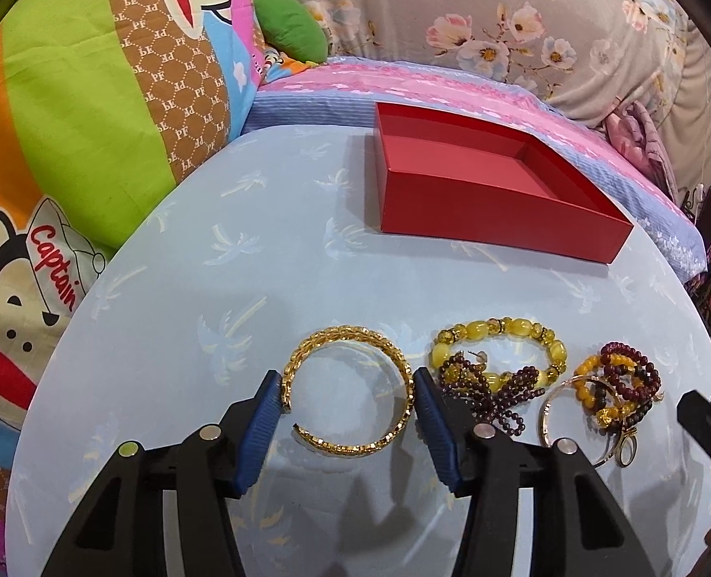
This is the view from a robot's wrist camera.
* **farthest of the table near (163,331) and point (562,148):** point (562,148)
* **point-to-point distance point (382,423)–the table near (163,331):** 5 inches
* **less depth (point (563,216) vs point (488,352)):** point (488,352)
* **point (382,423) vs point (182,200) farther:** point (182,200)
* **point (327,212) camera depth:** 9 inches
* **camera-to-point (181,328) distance:** 6 inches
